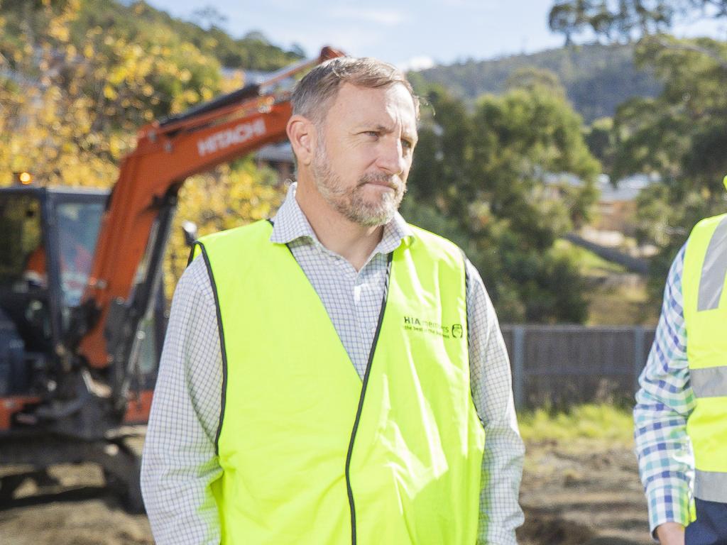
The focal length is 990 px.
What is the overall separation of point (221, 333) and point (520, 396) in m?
14.3

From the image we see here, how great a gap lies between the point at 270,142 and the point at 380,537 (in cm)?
559

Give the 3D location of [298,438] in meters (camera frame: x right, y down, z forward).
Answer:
(-0.14, 0.35, 2.09)

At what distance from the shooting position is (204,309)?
7.18 ft

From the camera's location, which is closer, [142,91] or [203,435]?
[203,435]

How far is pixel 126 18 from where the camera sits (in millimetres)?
44688

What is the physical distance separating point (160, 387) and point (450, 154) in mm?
27424

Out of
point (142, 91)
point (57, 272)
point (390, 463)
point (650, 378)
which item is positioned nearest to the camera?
point (390, 463)

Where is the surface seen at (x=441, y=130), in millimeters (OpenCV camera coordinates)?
(2340, -4285, 29672)

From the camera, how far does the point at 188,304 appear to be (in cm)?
220

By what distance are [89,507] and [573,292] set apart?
20376 mm

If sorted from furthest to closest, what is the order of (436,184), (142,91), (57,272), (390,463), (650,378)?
1. (436,184)
2. (142,91)
3. (57,272)
4. (650,378)
5. (390,463)

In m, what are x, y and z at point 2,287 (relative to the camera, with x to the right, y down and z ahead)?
(-2.96, 0.13, 8.09)

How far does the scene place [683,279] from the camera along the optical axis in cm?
238

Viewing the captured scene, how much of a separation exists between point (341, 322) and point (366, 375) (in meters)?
0.15

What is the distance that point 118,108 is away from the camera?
1458 cm

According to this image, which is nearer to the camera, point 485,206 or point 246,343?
point 246,343

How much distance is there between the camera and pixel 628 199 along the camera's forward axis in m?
49.8

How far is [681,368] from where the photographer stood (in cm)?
240

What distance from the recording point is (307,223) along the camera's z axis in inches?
91.4

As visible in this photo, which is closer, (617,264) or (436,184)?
(436,184)

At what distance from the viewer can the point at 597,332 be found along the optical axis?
1681 centimetres

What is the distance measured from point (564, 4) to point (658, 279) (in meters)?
7.32
